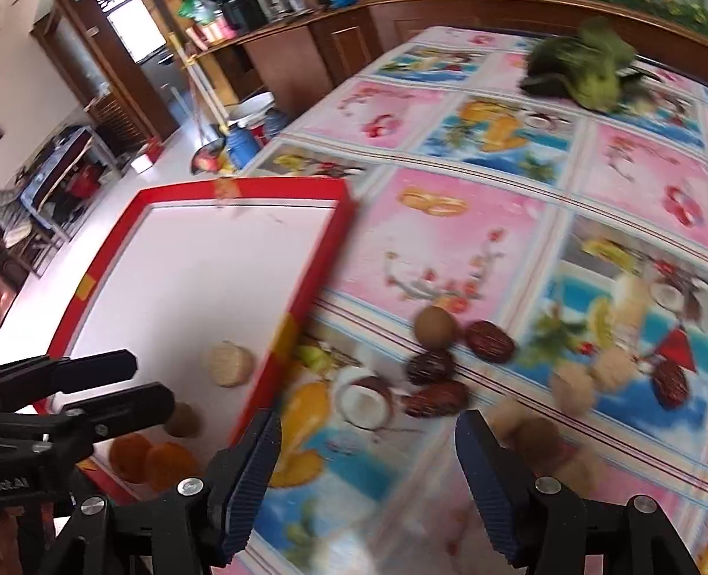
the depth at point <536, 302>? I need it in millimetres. 187 mm
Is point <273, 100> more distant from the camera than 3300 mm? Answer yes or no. no
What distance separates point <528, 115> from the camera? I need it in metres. 0.293 m
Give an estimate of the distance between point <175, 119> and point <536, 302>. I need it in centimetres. 396.0 cm
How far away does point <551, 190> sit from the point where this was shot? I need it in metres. 0.230 m
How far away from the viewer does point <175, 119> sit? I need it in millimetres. 3115 mm
